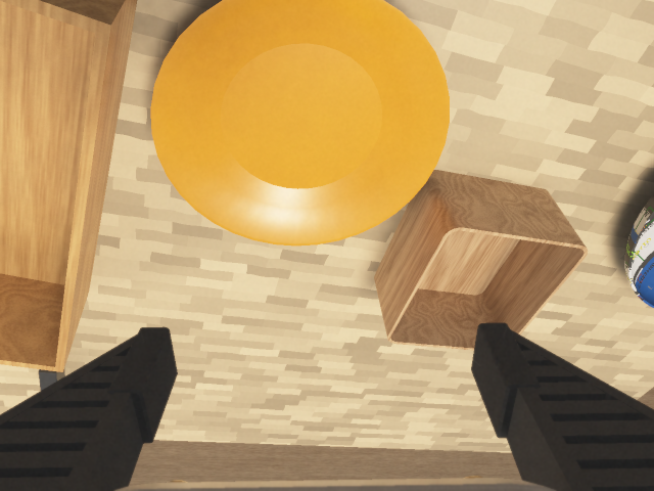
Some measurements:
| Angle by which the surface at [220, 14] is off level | 28° |
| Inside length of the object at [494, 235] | 13.4 cm |
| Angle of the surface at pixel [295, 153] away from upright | 90° |
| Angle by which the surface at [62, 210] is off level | 0° |
